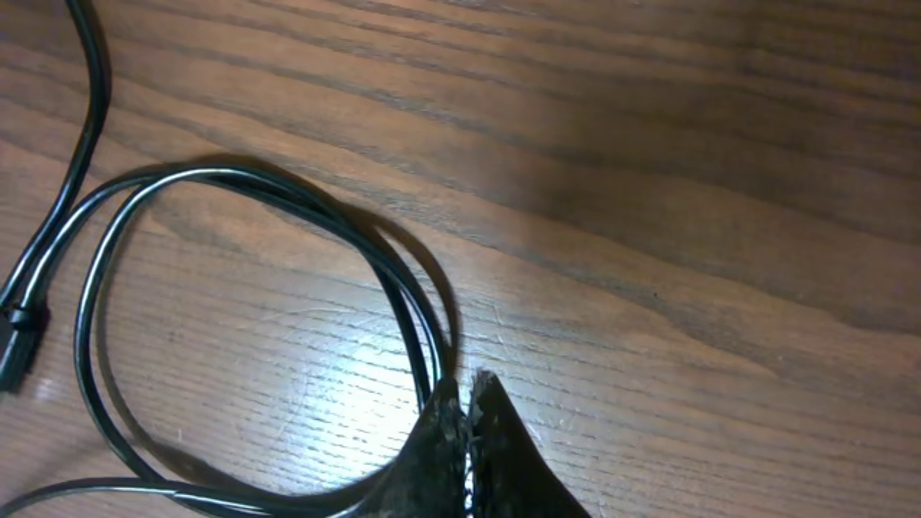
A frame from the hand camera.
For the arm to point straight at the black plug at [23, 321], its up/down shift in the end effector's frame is 2.2 cm down.
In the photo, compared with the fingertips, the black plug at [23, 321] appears higher.
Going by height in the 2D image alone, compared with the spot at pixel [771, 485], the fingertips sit higher.
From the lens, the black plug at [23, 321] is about 17.1 cm away.
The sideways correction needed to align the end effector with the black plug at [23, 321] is 16.0 cm to the left.
